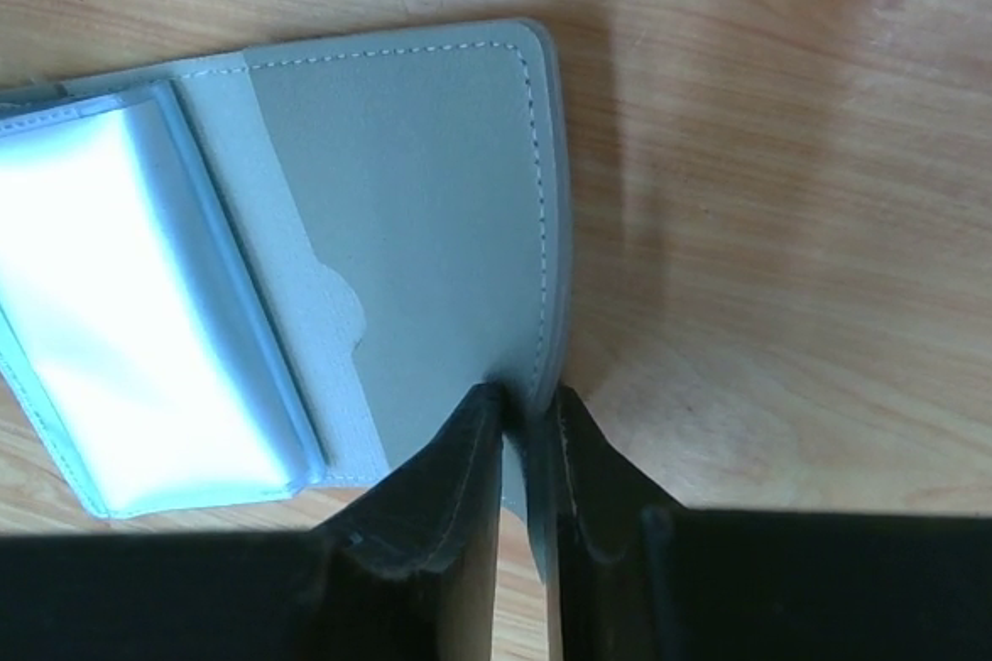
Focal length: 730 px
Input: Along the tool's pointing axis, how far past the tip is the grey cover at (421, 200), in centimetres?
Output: 2.1 cm
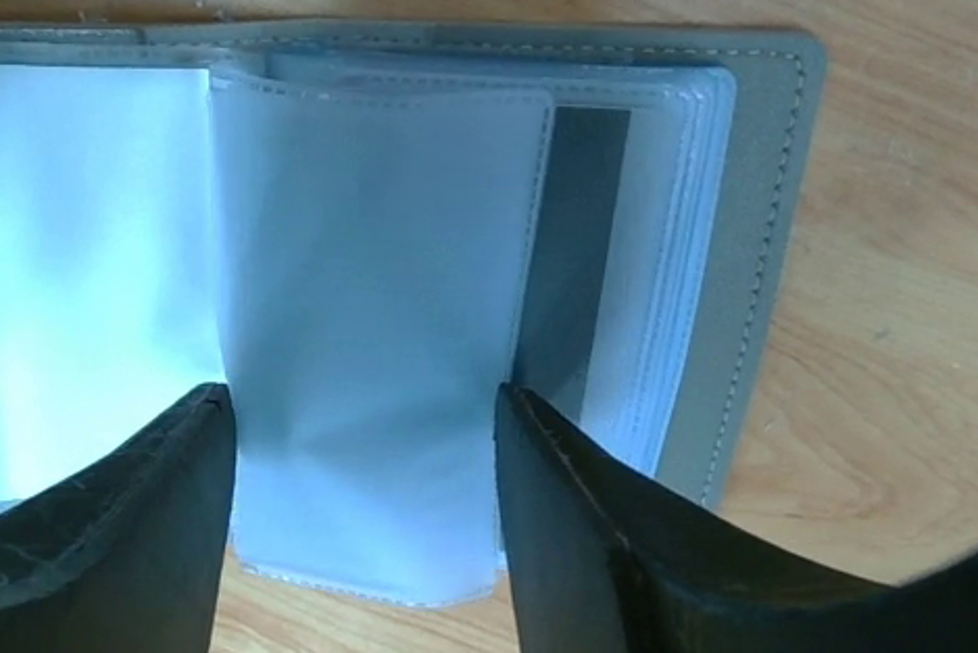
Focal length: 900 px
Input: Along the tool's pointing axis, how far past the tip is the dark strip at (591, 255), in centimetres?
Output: 1.0 cm
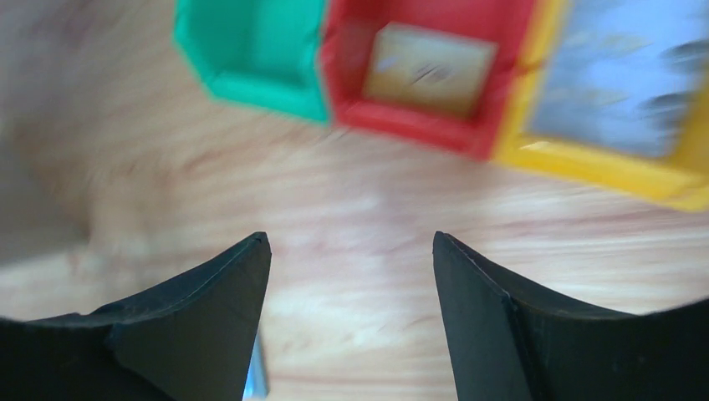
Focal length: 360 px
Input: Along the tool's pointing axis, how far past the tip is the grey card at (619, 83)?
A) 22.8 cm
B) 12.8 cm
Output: B) 12.8 cm
